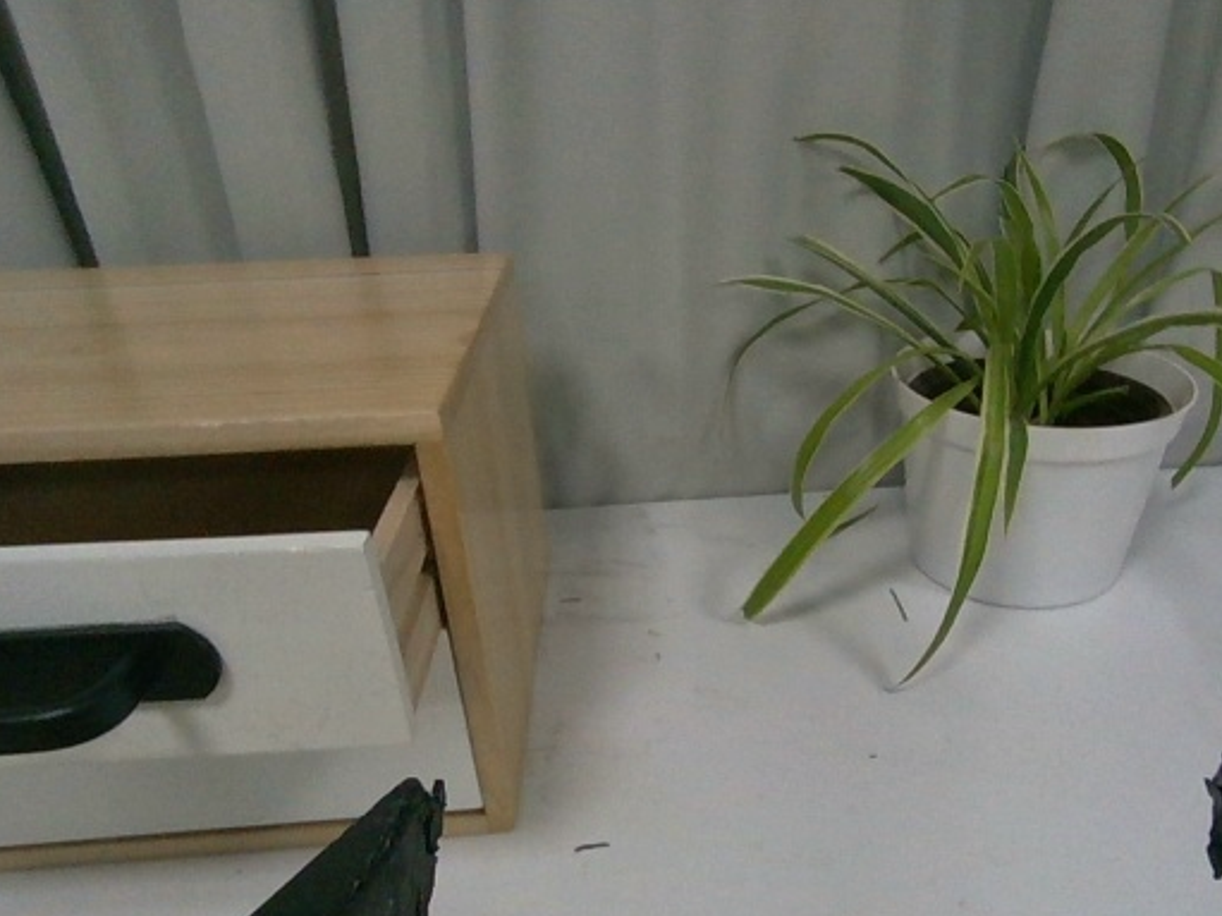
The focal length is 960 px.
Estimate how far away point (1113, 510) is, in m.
0.576
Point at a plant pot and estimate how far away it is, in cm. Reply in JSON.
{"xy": [1084, 484], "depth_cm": 55.7}
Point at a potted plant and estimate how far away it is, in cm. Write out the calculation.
Pixel: (1036, 364)
Edges: (1066, 137), (1071, 601)
Size in the image = √((1071 - 1066)² + (601 - 137)²) = 464 px
Physical size ≈ 29.9 cm
Depth = focal length · physical size / size in the image = 960 · 29.9 / 464 = 61.9 cm
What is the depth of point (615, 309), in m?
0.662
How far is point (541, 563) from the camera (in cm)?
63.0
